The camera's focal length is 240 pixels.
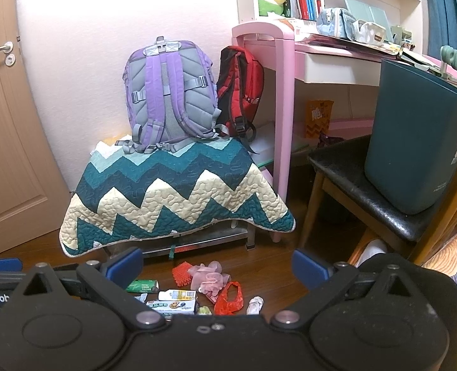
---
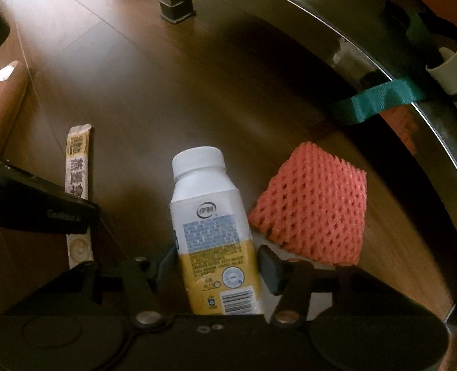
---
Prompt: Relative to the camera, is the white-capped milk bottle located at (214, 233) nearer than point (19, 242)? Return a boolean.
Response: true

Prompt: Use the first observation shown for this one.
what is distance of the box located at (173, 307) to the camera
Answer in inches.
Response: The depth is 26.6 inches.

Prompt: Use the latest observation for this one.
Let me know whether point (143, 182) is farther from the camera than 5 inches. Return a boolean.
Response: true

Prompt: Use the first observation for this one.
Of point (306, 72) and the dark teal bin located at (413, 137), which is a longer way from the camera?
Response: Point (306, 72), it's more distant.

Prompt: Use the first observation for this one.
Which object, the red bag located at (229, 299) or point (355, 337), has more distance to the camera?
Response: The red bag located at (229, 299) lies farther out.

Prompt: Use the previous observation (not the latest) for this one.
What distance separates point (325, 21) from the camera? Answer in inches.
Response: It's roughly 21.5 inches from the lens.

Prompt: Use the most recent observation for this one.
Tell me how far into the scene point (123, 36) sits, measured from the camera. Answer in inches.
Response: Maybe 9.8 inches.

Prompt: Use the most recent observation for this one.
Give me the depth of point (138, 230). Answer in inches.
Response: 7.7 inches or so.

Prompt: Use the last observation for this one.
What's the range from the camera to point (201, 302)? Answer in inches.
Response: About 4.7 inches.

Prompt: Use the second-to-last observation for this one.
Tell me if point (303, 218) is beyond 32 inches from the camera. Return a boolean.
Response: true

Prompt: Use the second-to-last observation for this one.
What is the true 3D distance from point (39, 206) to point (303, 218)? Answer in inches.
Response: That's roughly 52.6 inches.

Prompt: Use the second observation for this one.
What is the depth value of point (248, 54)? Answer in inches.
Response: Approximately 9.5 inches.

